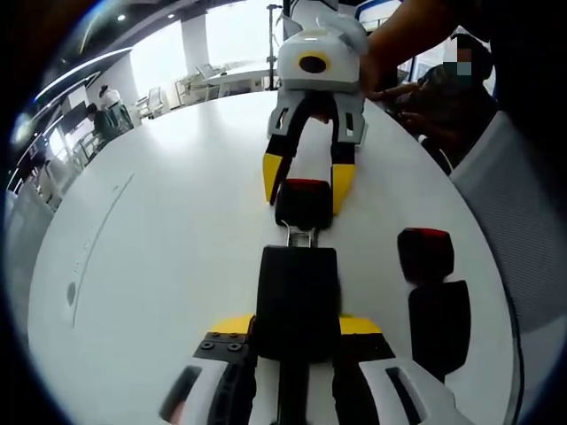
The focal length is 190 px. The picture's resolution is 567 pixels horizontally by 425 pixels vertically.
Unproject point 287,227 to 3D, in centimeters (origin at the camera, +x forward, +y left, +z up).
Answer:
(16.2, 0.4, -0.1)

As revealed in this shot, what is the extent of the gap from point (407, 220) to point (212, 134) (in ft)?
1.125

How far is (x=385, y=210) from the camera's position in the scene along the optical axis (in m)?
0.180

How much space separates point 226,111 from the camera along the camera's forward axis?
0.384m

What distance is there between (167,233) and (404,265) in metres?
0.230

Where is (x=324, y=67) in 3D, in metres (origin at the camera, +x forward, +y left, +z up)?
(0.124, -0.030, 0.144)

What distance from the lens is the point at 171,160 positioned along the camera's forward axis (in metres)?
0.254

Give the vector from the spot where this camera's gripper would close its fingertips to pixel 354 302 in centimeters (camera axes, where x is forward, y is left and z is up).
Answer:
(1.1, -4.3, 0.1)

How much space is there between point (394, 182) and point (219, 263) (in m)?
0.217

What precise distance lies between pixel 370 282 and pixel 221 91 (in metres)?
2.223

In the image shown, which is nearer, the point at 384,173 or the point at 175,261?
the point at 175,261

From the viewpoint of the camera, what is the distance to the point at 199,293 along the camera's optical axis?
131mm

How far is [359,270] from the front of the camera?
14.2 centimetres

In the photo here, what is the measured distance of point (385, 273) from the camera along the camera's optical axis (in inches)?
5.48

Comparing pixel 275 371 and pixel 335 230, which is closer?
pixel 275 371

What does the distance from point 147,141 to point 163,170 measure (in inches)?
9.07

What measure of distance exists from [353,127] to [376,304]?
15.7 centimetres

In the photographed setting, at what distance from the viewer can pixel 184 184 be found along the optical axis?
213mm

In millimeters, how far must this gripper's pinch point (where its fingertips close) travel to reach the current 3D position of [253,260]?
57

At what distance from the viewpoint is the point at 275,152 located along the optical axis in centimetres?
17.3

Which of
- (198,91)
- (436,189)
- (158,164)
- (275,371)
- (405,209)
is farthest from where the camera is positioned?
(198,91)

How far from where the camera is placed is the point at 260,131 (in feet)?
0.950

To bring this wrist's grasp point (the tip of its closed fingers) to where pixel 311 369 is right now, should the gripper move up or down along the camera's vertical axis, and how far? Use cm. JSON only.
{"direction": "down", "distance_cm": 3.8}

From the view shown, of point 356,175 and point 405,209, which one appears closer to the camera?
point 405,209

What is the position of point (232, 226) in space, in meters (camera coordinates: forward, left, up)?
(0.170, 0.056, 0.000)

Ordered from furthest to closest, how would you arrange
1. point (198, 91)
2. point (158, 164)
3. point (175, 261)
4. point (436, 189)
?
point (198, 91) > point (158, 164) > point (436, 189) > point (175, 261)

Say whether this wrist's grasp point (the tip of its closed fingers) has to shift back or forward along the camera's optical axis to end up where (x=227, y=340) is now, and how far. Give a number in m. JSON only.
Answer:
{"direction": "back", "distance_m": 0.041}
